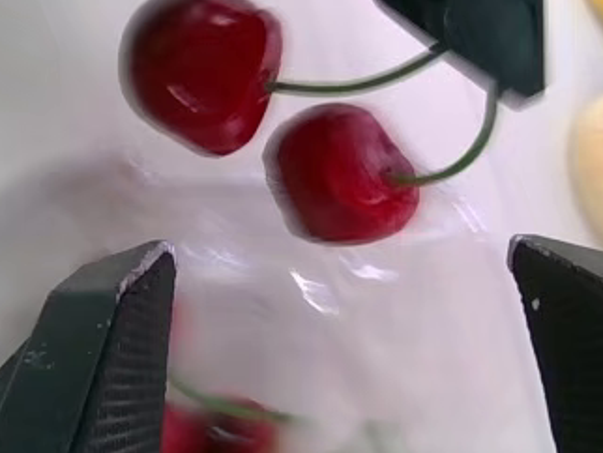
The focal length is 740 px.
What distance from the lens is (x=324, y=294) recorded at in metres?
0.26

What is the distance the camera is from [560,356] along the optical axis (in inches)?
3.46

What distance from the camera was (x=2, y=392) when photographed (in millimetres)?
66

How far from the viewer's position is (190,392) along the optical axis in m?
0.22

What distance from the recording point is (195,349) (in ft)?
0.76

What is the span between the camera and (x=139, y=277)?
0.08 metres

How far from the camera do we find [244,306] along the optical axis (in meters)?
0.25

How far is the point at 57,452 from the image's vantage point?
61mm

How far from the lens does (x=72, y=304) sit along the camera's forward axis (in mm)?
75

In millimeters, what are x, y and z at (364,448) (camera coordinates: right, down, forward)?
(21, 75, 250)
